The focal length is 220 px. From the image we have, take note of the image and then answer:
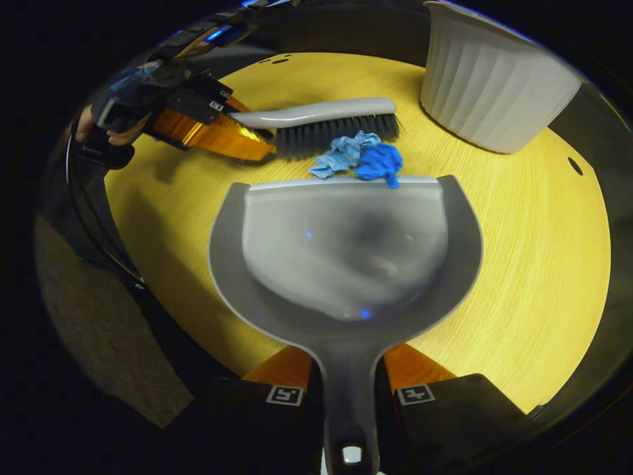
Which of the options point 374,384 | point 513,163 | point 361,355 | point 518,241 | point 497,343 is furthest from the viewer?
point 513,163

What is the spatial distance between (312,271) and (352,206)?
0.246ft

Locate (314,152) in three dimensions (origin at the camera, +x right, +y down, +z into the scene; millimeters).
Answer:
(-4, -108, 222)

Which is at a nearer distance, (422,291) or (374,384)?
(374,384)

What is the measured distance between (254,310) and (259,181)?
16.3cm

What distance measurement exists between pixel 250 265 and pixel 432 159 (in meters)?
0.235

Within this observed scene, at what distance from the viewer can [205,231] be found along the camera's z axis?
0.728ft

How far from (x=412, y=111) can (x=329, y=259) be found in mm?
276

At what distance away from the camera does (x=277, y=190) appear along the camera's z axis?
200 millimetres

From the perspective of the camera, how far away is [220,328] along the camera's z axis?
0.598 ft

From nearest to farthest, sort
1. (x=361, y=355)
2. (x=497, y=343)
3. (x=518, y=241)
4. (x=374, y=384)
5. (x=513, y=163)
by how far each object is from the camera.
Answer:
(x=374, y=384) < (x=361, y=355) < (x=497, y=343) < (x=518, y=241) < (x=513, y=163)

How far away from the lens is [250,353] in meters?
0.170

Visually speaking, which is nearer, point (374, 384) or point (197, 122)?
point (374, 384)

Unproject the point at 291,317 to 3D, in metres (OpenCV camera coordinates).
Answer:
(-0.020, 0.068, 0.149)

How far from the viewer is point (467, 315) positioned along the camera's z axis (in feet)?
0.472

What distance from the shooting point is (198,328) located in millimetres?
186

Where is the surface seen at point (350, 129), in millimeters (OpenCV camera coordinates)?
(32, -130, 196)

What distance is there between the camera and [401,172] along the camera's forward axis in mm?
204

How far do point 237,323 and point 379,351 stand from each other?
0.141 metres

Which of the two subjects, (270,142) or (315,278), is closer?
(315,278)

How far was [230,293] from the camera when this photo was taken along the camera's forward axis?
0.139m

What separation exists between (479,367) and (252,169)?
0.355 m

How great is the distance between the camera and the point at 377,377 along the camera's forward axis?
0.263ft
